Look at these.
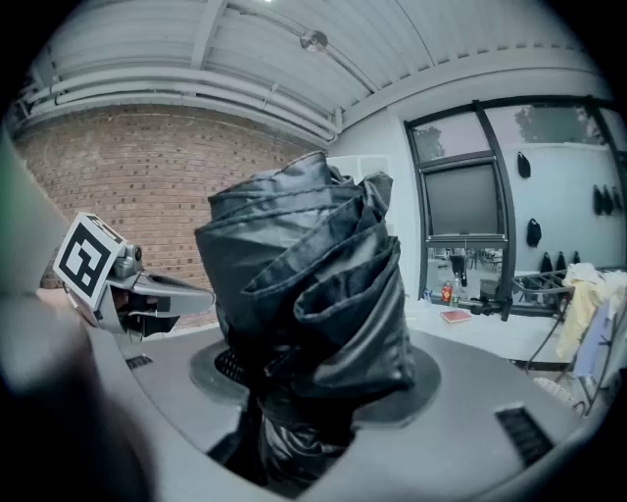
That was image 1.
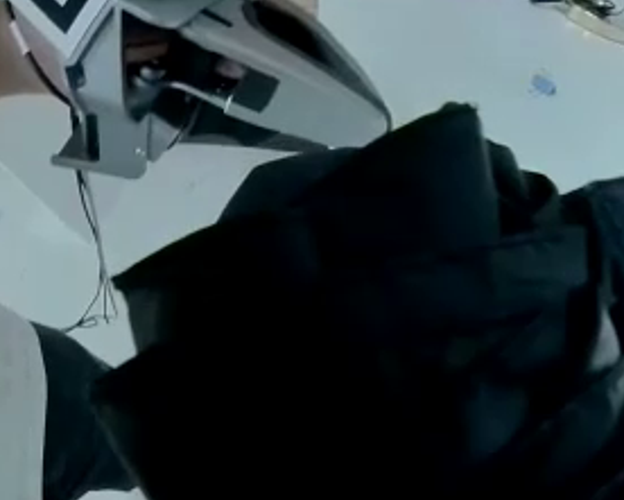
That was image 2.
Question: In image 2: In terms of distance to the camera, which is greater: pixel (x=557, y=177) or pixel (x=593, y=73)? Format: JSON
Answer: {"value": "pixel (x=593, y=73)"}

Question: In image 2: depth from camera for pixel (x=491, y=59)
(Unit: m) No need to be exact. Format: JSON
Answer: {"value_m": 0.4}

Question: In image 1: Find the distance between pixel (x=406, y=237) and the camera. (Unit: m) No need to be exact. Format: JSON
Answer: {"value_m": 1.2}

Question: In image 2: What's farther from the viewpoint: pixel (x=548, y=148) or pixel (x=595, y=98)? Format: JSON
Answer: {"value": "pixel (x=595, y=98)"}

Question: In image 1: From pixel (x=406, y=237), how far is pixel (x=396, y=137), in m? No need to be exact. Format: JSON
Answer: {"value_m": 1.1}

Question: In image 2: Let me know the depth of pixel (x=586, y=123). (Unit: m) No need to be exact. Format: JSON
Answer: {"value_m": 0.3}

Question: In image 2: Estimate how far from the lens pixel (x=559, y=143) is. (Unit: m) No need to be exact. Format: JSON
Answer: {"value_m": 0.3}

